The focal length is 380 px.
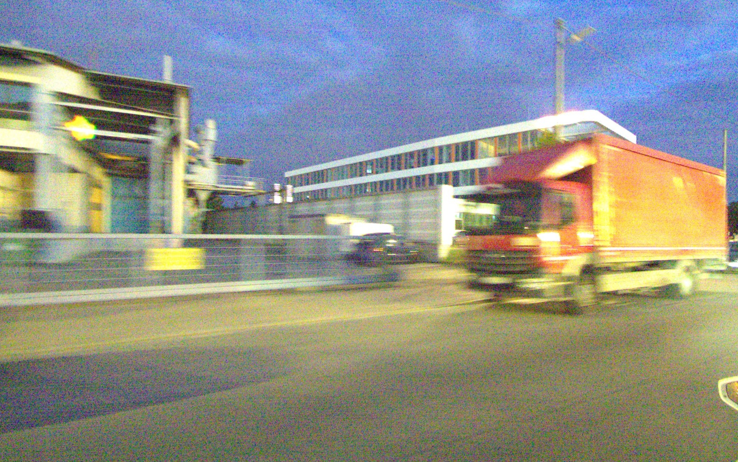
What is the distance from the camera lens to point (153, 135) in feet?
61.3

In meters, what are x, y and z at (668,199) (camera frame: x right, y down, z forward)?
(7.51, -0.76, 9.54)

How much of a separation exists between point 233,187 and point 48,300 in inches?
1079

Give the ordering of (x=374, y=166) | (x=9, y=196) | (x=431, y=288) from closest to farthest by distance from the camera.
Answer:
(x=431, y=288) < (x=9, y=196) < (x=374, y=166)

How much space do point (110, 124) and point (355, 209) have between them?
1503 cm

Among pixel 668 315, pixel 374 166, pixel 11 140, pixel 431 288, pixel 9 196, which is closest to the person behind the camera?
pixel 668 315

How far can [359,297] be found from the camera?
9.25 meters

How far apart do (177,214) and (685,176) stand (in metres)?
28.1

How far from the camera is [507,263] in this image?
7664 millimetres

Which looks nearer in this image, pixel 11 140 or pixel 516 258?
pixel 516 258

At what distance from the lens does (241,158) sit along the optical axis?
33.7 meters

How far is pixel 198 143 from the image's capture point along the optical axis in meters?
34.9

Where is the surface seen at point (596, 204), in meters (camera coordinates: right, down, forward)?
(4.68, -0.53, 7.85)

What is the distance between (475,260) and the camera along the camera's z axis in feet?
27.5

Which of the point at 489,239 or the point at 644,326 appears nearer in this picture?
the point at 644,326

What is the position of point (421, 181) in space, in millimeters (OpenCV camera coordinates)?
(9138, -8322, 66830)

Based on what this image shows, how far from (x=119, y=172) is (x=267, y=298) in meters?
25.1

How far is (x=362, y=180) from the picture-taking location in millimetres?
71493

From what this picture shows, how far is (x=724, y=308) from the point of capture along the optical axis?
8352 mm

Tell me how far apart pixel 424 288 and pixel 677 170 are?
24.0 ft

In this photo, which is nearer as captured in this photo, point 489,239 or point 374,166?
point 489,239

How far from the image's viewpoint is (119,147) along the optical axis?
2854 centimetres

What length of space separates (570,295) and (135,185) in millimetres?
30932
